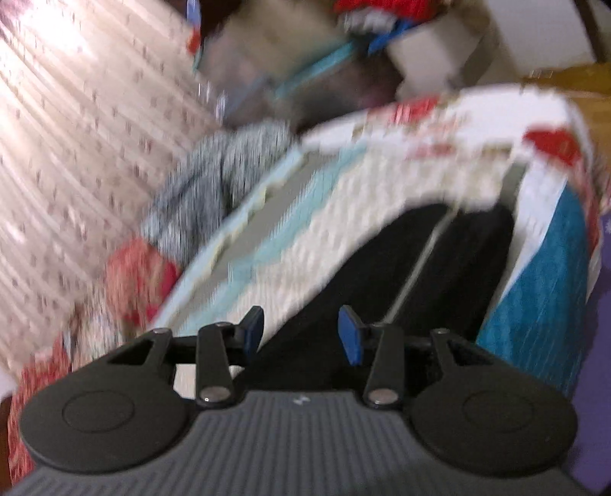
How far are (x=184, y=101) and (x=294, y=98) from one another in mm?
665

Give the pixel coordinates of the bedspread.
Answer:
(305, 228)

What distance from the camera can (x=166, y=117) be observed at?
1.036m

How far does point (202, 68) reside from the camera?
3.111 feet

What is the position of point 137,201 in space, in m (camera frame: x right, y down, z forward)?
(-0.715, -0.206, 1.067)

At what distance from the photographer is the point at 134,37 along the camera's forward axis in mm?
843

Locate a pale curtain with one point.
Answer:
(76, 133)

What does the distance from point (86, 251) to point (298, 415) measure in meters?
1.354

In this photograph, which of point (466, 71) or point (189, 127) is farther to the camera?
point (189, 127)

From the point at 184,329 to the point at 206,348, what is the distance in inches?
13.89

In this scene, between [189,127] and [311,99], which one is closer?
[311,99]

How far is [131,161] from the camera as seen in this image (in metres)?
1.021

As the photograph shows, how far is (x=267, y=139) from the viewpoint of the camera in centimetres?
57.1

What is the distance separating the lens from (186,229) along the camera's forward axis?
1.954 feet

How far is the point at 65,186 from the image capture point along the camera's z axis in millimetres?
914

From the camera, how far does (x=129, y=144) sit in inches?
39.33

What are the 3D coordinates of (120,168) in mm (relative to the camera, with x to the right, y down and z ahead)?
(-791, -345, 1008)

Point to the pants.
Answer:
(431, 275)

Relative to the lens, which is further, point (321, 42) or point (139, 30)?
point (139, 30)

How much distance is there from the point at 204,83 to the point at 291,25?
2.491ft
